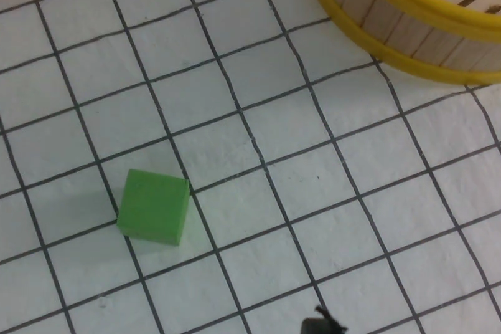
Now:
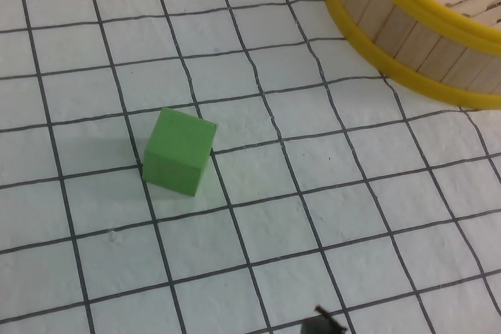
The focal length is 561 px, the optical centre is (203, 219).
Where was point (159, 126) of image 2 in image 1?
[128, 193]
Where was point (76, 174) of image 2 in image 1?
[58, 241]
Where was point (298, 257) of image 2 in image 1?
[290, 295]
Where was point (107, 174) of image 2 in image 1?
[88, 235]
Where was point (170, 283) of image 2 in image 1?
out of view
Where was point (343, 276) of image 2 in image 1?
[338, 309]
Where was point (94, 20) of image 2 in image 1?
[49, 52]
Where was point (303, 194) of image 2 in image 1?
[291, 224]
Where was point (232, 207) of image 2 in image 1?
[218, 251]
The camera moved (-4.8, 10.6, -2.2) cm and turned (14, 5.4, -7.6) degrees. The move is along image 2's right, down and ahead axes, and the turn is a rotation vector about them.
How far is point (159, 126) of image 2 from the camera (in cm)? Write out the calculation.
In image 1: (128, 193)
Lens distortion: small
Without the rotation = (128, 193) rotated by (-14, -5.4, 7.6) degrees = (66, 318)
Disparity in y = 318 - 126 = 192 px
Pixels from centre = 318 - 219 = 99 px
Depth = (focal length * move down - pixels from centre * move ahead) / disparity = (561 * 10.6 - 99 * (-2.2)) / 192 = (5946.6 - (-217.8)) / 192 = 6164.4 / 192 = 32.1 cm
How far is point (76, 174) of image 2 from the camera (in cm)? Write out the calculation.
In image 1: (58, 241)
Lens distortion: small
Without the rotation = (58, 241) rotated by (-14, -5.4, 7.6) degrees = (-18, 360)
Disparity in y = 360 - 174 = 186 px
Pixels from centre = 360 - 219 = 141 px
Depth = (focal length * move down - pixels from centre * move ahead) / disparity = (561 * 10.6 - 141 * (-2.2)) / 186 = (5946.6 - (-310.2)) / 186 = 6256.8 / 186 = 33.6 cm
